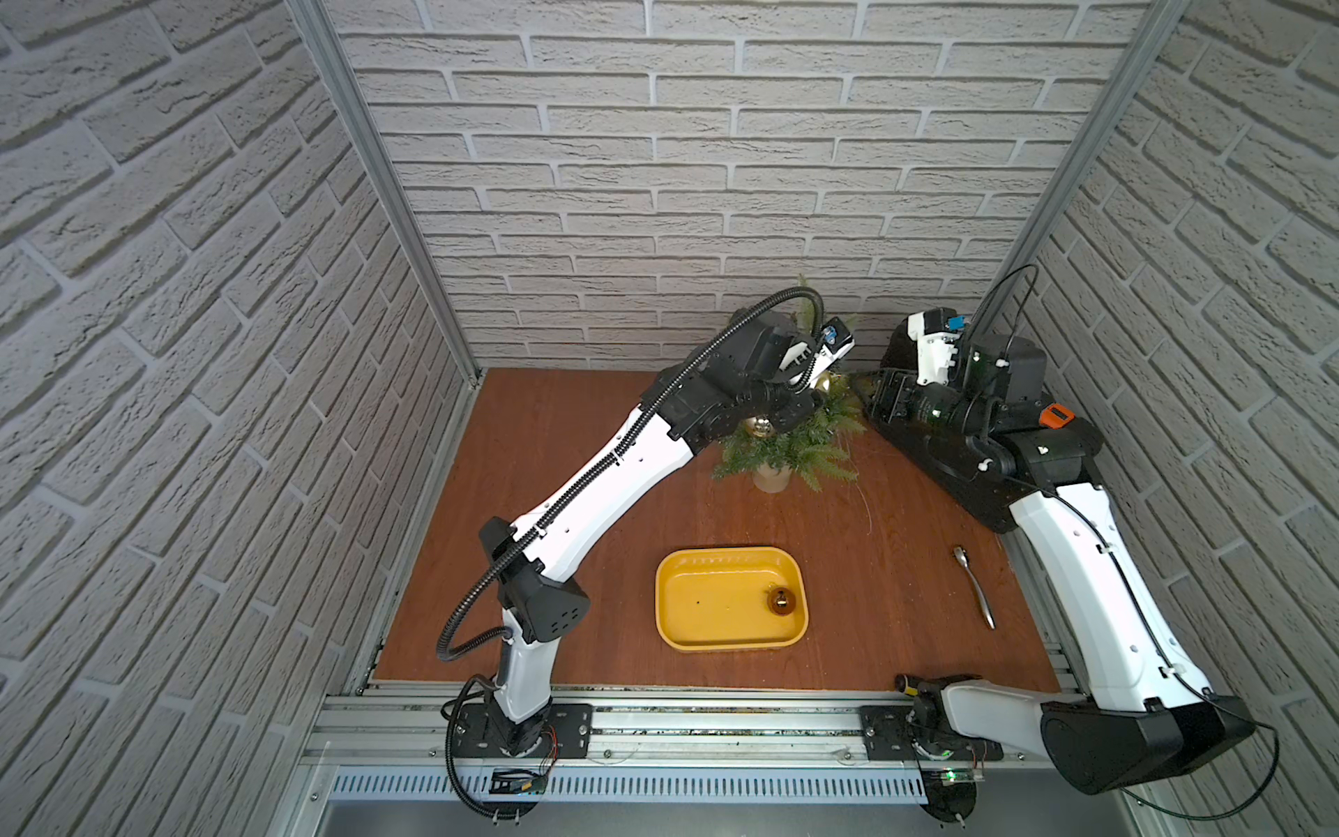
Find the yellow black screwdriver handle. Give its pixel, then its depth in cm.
(909, 685), 78.0 cm
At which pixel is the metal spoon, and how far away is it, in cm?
(962, 554), 92.1 cm
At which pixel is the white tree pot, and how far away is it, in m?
(767, 481), 1.003 m
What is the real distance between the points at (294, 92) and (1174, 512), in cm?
135.3
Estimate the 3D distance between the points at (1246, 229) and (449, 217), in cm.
119.4
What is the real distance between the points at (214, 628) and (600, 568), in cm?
51.5
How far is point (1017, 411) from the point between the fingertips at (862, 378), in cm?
22.3
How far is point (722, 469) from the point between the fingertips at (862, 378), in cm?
32.7
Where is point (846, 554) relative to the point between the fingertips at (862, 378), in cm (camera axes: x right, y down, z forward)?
5.3, 30.8, 23.6
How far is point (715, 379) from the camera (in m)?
0.530
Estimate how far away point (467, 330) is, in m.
1.171
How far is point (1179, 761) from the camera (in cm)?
41.8
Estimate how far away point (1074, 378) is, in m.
0.883
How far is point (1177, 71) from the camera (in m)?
0.701
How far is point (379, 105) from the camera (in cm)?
81.5
